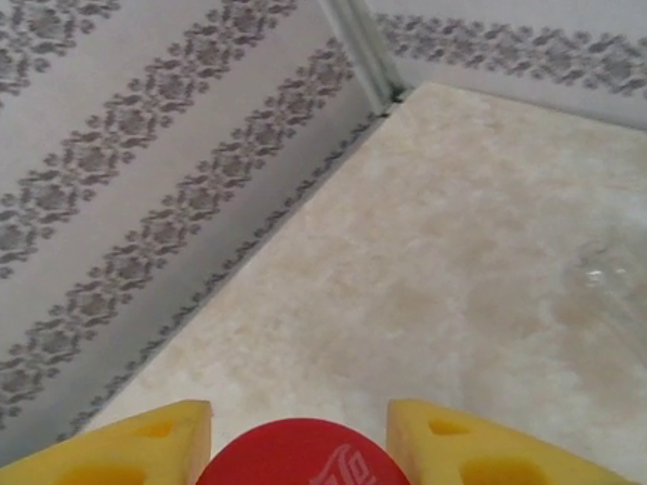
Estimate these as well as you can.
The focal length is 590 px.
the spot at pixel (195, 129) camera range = 27.0 in.
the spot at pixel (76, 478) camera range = 2.8 in.
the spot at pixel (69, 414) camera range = 28.4 in.
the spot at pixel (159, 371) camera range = 26.3 in.
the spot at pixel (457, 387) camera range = 19.6 in.
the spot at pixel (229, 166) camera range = 28.9 in.
